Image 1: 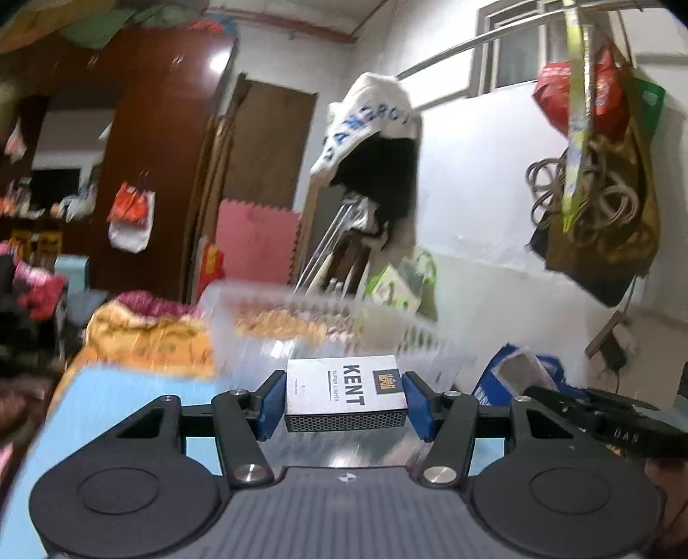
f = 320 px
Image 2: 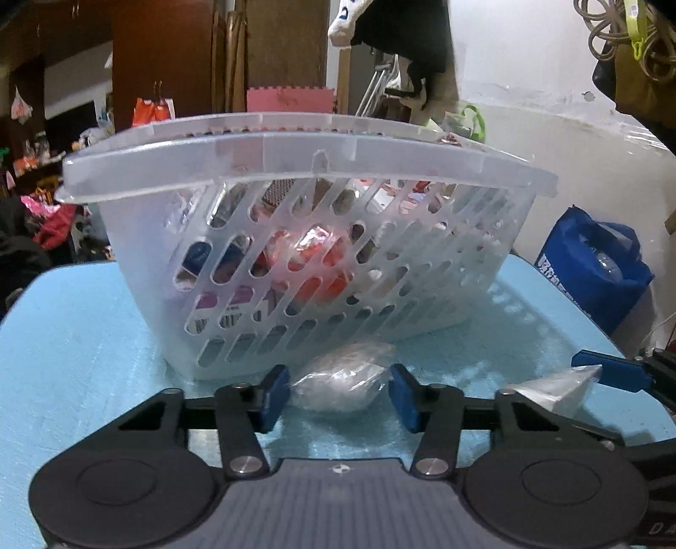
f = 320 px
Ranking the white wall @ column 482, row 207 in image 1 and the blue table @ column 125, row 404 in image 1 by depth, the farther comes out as the white wall.
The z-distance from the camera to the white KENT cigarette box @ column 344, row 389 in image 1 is 0.13m.
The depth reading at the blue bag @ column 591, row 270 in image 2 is 0.44m.
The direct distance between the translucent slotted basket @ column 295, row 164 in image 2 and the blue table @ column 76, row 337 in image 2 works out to 0.21m.
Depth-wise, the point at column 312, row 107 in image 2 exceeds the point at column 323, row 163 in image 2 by 2.18m.
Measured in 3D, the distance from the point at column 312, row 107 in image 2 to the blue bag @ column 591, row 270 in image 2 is 2.50m.
